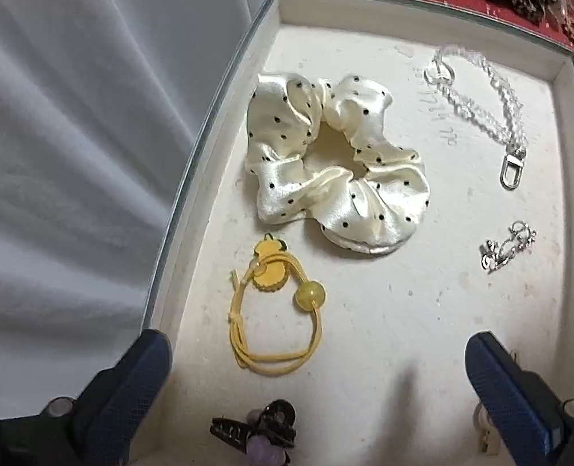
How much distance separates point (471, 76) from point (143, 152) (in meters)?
0.435

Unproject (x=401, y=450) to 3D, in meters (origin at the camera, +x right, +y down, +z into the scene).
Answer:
(0.052, 0.104, 0.138)

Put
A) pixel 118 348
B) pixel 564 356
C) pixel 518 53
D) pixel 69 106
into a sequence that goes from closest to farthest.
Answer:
pixel 564 356 → pixel 518 53 → pixel 69 106 → pixel 118 348

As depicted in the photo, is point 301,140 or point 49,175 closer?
point 301,140

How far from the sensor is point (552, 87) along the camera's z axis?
0.592 ft

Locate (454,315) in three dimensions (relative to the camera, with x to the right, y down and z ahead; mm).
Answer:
(80, 40, 152)

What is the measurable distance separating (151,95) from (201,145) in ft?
0.909

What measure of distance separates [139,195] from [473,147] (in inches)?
17.06

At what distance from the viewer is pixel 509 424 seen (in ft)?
0.221

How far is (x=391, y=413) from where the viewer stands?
0.472 ft

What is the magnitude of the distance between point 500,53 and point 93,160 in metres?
0.403

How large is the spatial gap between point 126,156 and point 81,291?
0.658 ft

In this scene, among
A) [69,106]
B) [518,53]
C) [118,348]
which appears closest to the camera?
[518,53]

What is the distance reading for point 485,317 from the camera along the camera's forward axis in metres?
0.150

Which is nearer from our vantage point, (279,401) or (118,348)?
(279,401)

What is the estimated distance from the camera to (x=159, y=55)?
1.207ft

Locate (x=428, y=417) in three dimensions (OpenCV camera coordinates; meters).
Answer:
(0.065, 0.088, 0.141)

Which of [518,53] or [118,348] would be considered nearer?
[518,53]

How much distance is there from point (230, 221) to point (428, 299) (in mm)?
106

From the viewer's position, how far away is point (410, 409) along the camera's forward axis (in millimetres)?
143

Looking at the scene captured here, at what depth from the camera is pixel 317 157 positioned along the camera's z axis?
0.166 metres

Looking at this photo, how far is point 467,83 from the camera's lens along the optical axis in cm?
18.6

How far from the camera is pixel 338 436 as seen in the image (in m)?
0.144
